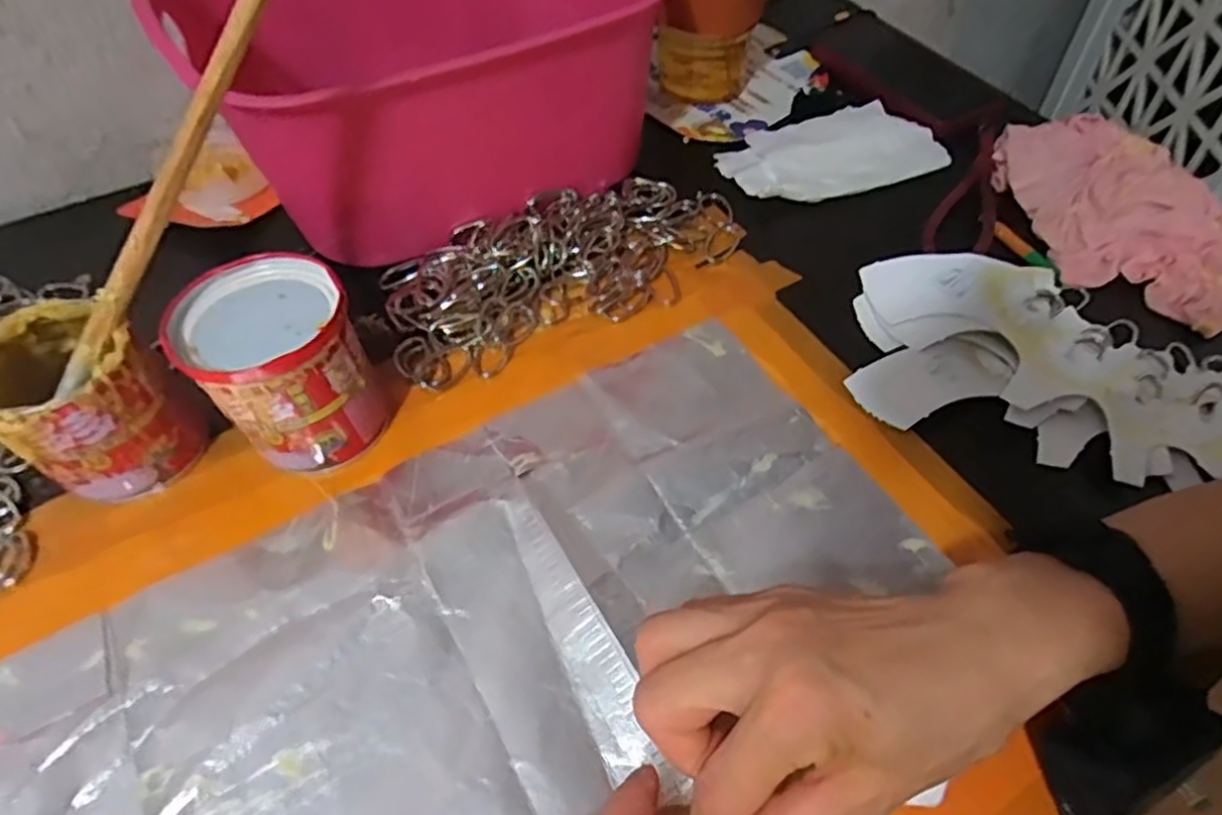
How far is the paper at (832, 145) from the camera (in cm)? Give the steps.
Endpoints: (736, 183), (930, 129)
Real span ≈ 14.0 cm
Span in the image = sqrt((930 - 736)^2 + (183 - 129)^2) = 201 px
Focal length ≈ 700 px
Depth = focal length * real span / span in the image = 700 * 14.0 / 201 = 48.8 cm
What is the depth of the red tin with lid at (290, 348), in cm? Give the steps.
Endpoints: (205, 272), (374, 442)
Real span ≈ 11.0 cm
Span in the image = sqrt((374 - 205)^2 + (442 - 272)^2) = 240 px
Depth = focal length * real span / span in the image = 700 * 11.0 / 240 = 32.1 cm
